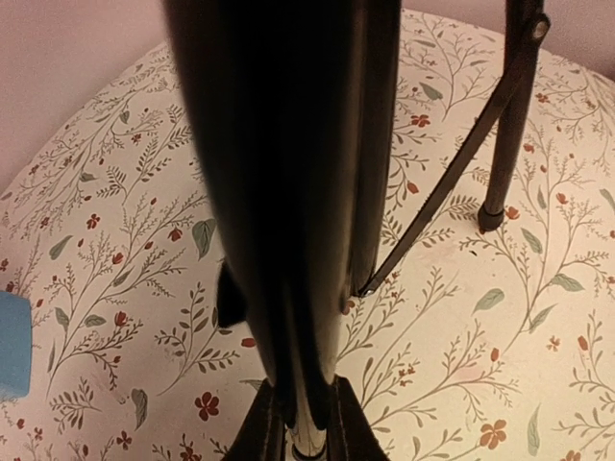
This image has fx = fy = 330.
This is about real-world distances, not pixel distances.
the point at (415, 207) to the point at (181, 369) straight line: 0.19 metres
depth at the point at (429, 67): 0.32 metres
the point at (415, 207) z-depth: 0.22 metres
